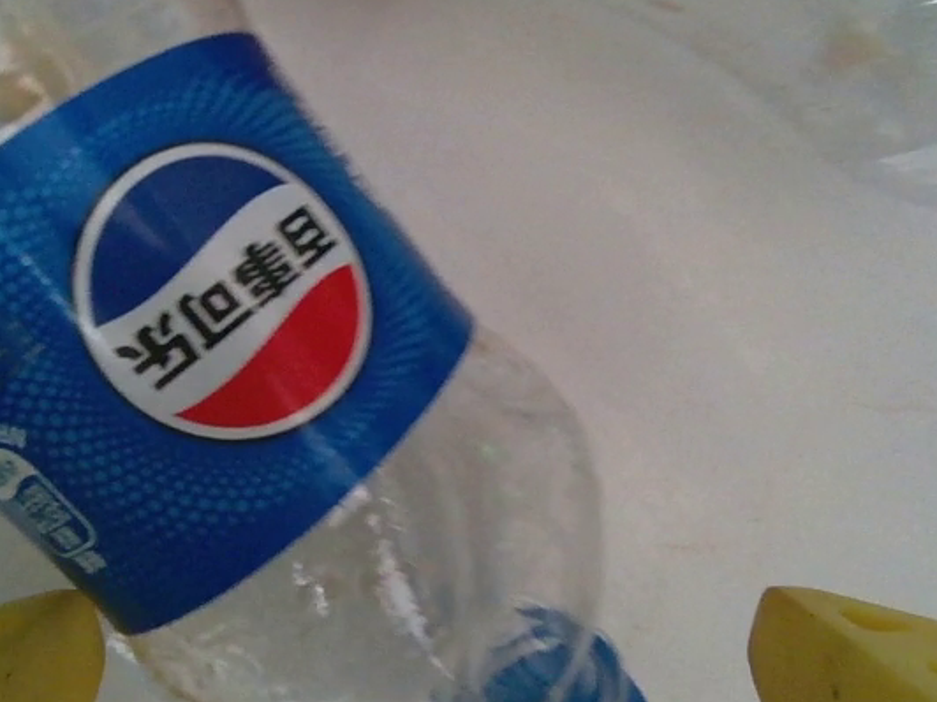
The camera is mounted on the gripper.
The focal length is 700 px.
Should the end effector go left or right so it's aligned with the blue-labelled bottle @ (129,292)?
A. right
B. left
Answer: B.
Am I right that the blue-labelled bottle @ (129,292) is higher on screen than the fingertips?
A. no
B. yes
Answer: B.
